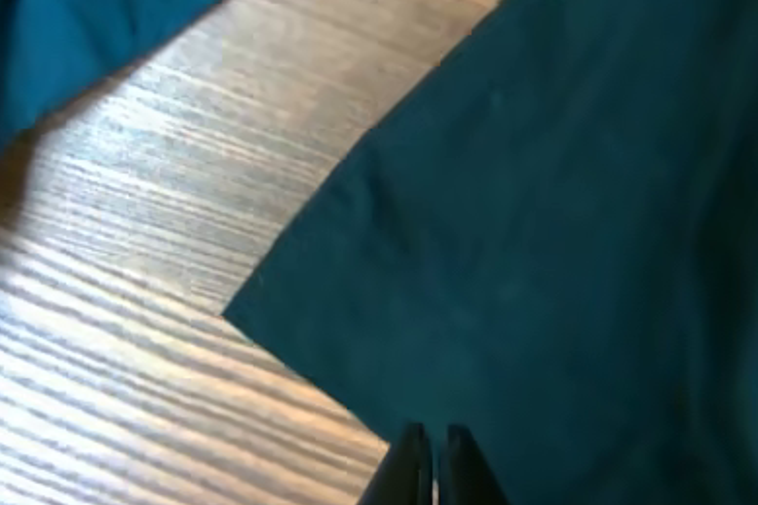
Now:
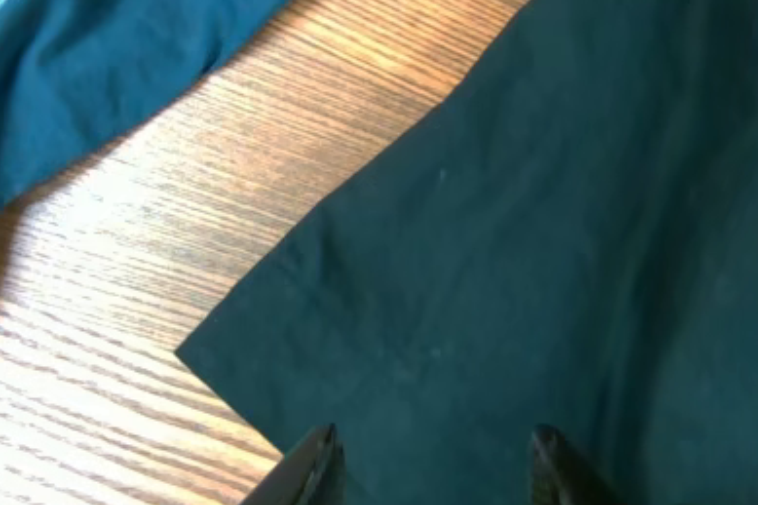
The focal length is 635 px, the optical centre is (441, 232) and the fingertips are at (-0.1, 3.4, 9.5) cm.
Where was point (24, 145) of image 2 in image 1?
[34, 66]
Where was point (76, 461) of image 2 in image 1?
[102, 406]
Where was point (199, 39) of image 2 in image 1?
out of view
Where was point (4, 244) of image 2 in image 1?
[19, 176]
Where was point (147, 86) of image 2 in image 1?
[167, 2]
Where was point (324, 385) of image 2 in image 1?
[384, 341]
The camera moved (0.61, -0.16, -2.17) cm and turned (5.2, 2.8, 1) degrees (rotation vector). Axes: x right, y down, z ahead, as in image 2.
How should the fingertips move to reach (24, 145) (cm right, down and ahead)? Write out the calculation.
Match in image 1: (34, 66)
Lens distortion: small
Corrected for the turn = (34, 66) rotated by (-5.2, -2.8, -1) degrees = (-5, 129)
Shift in x = -5 - 24 = -29 px
Pixels from centre = -5 - 441 = -446 px
Depth = (focal length × move right - pixels from centre × move ahead) / shift = (635 × 0.61 - (-446) × (-2.17)) / (-29) = (387.35 - 967.82) / (-29) = -580.47 / (-29) = 20.0 cm
Right of the camera ≈ -13.3 cm
Down from the camera ≈ -2.8 cm
From the fingertips = (right, down, depth) - fingertips = (-13.3, -2.8, 20.0) - (-0.1, 3.4, 9.5) = (-13.2, -6.2, 10.5) cm
Between the fingers? no
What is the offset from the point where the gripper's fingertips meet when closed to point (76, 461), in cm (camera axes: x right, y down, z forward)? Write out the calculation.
Match in image 1: (102, 406)
Lens distortion: small
Corrected for the turn = (102, 406) rotated by (-5.2, -2.8, -1) degrees = (54, 482)
Shift in x = 54 - 76 = -22 px
Pixels from centre = 54 - 441 = -387 px
Depth = (focal length × move right - pixels from centre × move ahead) / shift = (635 × 0.61 - (-387) × (-2.17)) / (-22) = (387.35 - 839.79) / (-22) = -452.44 / (-22) = 20.6 cm
Right of the camera ≈ -12.0 cm
Down from the camera ≈ 7.5 cm
From the fingertips = (right, down, depth) - fingertips = (-12.0, 7.5, 20.6) - (-0.1, 3.4, 9.5) = (-11.9, 4.1, 11.1) cm
Between the fingers? no
